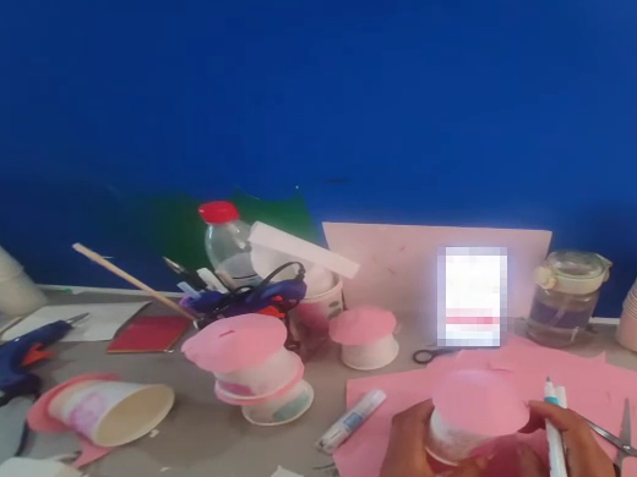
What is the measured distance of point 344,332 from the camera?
1.412 ft

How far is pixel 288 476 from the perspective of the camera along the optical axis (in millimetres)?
352

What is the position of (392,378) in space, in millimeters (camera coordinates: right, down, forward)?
(79, 211, 426)

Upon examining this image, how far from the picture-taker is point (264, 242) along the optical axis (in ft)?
1.494

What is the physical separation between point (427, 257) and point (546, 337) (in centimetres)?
19.9

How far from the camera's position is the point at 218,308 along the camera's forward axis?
0.426 meters

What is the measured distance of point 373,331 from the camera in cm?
42.9

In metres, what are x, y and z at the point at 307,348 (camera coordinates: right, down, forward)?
(-0.013, 0.181, 0.502)

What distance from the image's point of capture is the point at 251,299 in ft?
1.379

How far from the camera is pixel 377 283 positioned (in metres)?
0.515

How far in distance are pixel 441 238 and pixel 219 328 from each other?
0.807 ft

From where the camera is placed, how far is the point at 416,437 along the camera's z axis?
286 mm

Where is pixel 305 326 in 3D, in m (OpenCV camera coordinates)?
(-0.015, 0.155, 0.538)

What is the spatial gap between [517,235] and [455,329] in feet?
0.579

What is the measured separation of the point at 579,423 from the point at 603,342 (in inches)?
9.25

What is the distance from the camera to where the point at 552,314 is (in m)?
0.373
